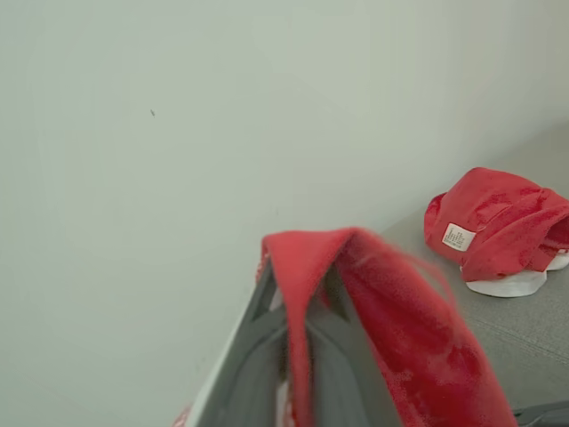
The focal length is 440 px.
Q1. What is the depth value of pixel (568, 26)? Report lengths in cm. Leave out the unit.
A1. 123.1

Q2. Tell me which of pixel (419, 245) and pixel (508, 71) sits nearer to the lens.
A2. pixel (419, 245)

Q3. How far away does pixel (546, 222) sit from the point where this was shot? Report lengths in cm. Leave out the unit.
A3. 45.0

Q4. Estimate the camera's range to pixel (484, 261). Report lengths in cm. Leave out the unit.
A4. 47.0

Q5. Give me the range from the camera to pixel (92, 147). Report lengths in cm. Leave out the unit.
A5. 55.5

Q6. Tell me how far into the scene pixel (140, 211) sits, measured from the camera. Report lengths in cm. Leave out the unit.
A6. 60.6

